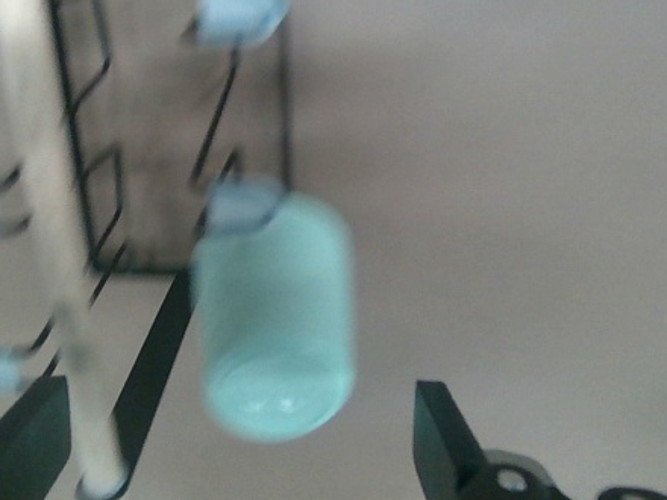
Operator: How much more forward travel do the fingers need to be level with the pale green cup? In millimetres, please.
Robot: 50 mm
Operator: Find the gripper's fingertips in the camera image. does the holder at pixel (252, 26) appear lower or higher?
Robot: Higher
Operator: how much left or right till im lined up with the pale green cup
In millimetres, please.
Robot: Right: 6 mm
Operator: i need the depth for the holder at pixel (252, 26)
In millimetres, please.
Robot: 183 mm
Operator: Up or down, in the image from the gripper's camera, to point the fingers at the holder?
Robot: Up
